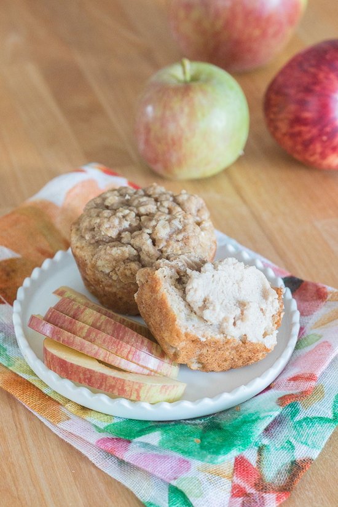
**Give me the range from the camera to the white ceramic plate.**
408 mm

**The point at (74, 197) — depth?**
531 mm

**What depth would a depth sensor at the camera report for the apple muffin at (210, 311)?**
388 mm

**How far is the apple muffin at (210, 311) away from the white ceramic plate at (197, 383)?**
42 mm

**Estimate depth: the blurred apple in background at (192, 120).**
547 mm

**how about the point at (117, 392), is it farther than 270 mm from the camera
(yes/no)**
Yes

